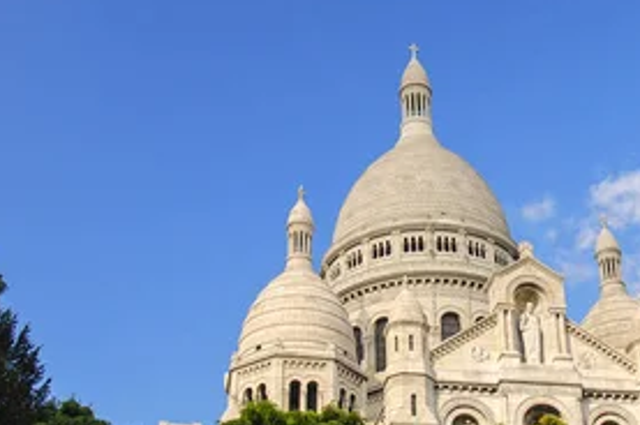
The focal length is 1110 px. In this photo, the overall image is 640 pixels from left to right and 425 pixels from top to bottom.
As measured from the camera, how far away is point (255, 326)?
57.0m

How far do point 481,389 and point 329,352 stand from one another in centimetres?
791

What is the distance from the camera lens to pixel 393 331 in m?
51.7

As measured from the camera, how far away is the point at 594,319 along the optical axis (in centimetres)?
6431

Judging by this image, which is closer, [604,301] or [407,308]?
[407,308]

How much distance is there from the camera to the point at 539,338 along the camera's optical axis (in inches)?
2107

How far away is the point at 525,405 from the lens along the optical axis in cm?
5061

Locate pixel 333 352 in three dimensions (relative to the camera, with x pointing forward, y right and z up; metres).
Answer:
(54.48, 0.70, -6.85)

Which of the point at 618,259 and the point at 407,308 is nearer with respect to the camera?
the point at 407,308

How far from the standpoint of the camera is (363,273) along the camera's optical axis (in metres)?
69.9

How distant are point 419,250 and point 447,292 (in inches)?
149

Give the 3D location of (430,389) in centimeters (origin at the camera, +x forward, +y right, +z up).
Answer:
(4994, 502, -801)

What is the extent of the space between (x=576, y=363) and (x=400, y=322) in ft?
29.3

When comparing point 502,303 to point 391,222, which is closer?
point 502,303

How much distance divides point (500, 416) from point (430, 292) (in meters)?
17.3

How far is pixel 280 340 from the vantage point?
181 feet

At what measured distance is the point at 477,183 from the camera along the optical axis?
75.5 meters

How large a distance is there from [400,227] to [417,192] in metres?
2.96

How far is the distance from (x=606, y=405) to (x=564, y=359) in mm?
2950

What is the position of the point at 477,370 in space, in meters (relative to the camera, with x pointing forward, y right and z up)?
(51.63, 7.37, -7.43)

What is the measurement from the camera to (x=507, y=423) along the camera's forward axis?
5007 centimetres
